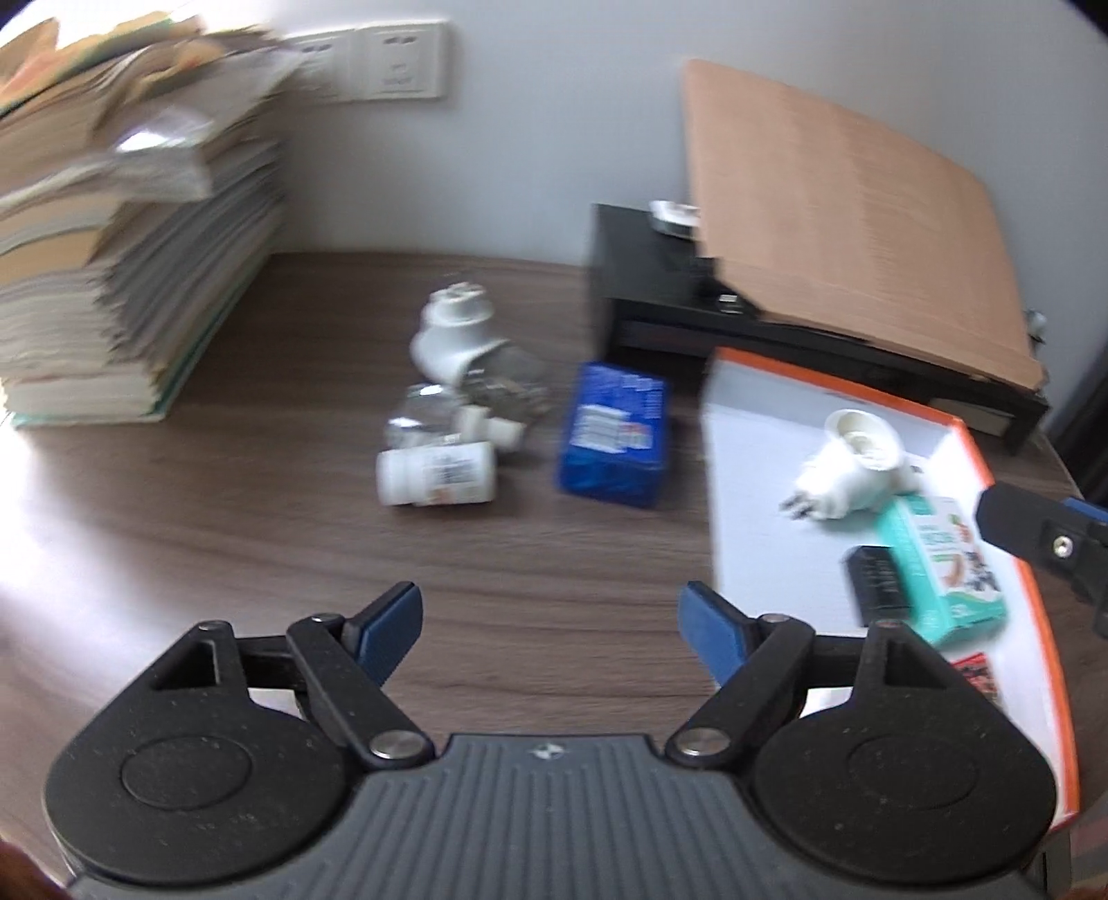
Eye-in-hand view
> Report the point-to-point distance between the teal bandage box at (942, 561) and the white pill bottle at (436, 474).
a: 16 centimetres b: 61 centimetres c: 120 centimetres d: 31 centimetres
d
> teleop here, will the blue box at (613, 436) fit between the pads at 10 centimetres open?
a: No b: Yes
b
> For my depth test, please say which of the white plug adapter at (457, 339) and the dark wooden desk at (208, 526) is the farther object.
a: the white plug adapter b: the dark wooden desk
a
